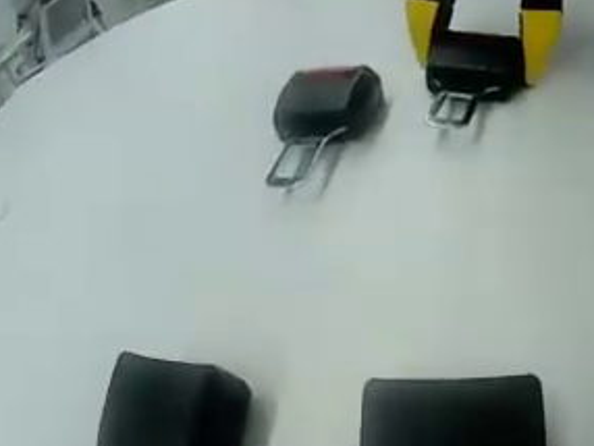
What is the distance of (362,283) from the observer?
0.174 m

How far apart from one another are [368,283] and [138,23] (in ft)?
2.242

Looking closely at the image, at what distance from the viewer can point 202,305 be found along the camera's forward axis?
0.197 m

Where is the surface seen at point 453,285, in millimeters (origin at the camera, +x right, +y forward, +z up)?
(60, 159, -23)

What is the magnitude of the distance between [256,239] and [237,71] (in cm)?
19.3

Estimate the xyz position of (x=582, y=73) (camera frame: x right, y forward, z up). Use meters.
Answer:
(0.168, 0.228, 0.107)

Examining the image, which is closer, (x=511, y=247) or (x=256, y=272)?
(x=511, y=247)

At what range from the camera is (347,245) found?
0.621 feet

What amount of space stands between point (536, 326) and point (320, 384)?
0.270 ft

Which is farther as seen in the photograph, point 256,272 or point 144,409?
point 256,272

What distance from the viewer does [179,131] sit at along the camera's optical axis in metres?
0.311

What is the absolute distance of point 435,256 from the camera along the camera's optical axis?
6.73 inches

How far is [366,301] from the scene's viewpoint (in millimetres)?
168

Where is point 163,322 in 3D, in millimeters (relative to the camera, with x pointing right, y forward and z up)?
(-66, 201, -43)

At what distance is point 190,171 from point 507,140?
0.184 m

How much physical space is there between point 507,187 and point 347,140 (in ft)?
0.297

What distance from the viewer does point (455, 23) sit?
30.7cm

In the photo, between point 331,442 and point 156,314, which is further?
point 156,314

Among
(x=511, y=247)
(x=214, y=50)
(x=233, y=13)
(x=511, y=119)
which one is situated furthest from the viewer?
(x=233, y=13)

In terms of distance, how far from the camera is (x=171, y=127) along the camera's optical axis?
32.1cm

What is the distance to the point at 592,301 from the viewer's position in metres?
0.134

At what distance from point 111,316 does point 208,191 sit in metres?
0.085

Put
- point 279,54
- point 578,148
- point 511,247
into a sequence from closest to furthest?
1. point 511,247
2. point 578,148
3. point 279,54
